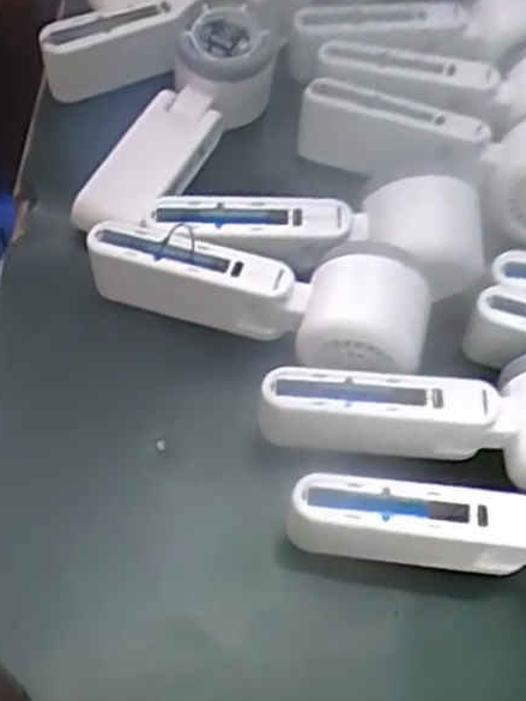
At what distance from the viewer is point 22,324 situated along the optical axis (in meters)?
0.408

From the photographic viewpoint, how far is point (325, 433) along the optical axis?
0.374 metres

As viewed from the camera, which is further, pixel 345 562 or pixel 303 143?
pixel 303 143

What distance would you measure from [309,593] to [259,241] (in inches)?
6.58

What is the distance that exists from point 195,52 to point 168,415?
0.610 feet

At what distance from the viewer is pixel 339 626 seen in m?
0.355

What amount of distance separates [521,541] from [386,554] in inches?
2.13

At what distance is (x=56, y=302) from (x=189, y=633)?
18.0 centimetres

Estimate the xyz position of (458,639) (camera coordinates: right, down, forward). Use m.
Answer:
(0.082, 0.122, 0.350)

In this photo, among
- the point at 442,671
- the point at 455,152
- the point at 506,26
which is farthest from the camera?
the point at 506,26

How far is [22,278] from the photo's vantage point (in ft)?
1.360

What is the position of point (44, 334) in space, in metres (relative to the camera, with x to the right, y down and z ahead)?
(-0.111, -0.008, 0.411)

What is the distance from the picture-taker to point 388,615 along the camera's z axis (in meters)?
0.356

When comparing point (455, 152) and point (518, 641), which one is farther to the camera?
point (455, 152)

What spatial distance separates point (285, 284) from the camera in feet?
1.266

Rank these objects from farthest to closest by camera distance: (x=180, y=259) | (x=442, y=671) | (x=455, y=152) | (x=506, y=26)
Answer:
(x=506, y=26) > (x=455, y=152) > (x=180, y=259) > (x=442, y=671)

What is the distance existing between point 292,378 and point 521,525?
0.366ft

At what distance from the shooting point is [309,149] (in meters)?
0.465

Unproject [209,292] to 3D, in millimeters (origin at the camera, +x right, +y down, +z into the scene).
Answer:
(-26, -27, 390)

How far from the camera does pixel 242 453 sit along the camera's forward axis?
0.381 meters

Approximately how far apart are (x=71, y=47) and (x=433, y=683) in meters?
0.364

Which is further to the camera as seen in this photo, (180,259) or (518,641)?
(180,259)

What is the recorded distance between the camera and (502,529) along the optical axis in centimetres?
33.6
